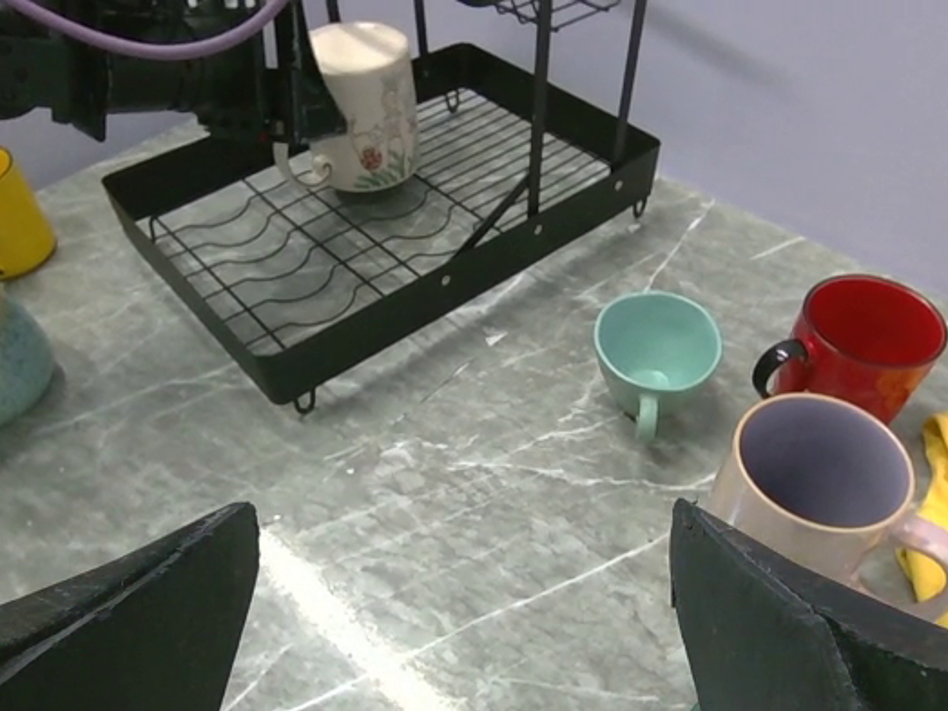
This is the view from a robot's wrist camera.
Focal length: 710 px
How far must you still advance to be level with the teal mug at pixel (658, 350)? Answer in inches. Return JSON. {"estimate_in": 12.0}
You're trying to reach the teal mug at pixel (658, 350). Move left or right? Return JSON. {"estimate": "right"}
